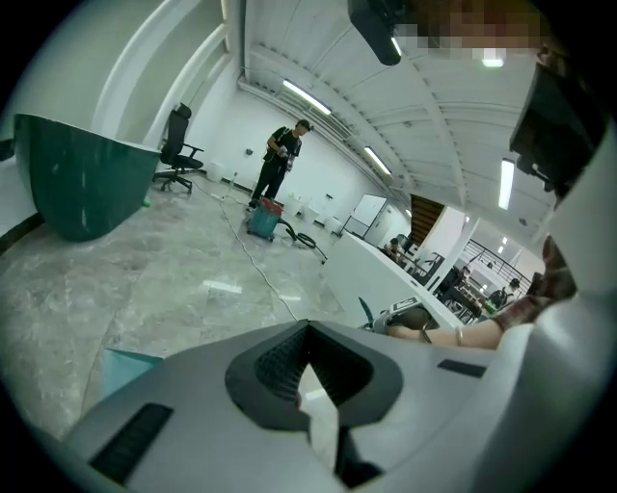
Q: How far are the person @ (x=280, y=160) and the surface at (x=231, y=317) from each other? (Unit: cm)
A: Around 230 cm
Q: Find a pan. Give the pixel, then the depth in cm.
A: There isn't a pan in this view.
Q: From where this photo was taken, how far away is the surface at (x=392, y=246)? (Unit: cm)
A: Around 386 cm
